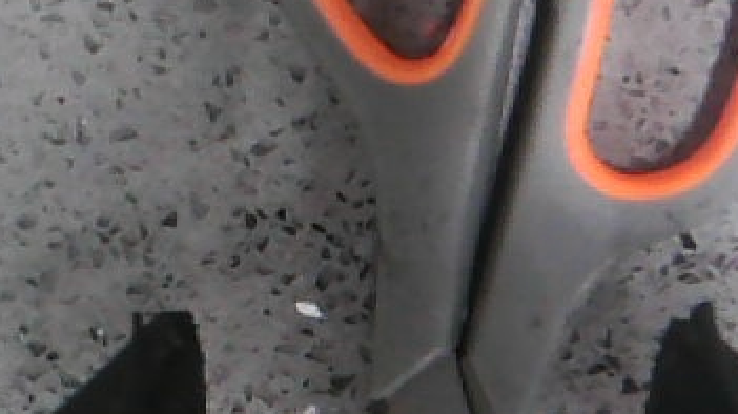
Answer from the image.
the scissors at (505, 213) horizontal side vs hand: right
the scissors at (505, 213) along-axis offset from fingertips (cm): 3.1
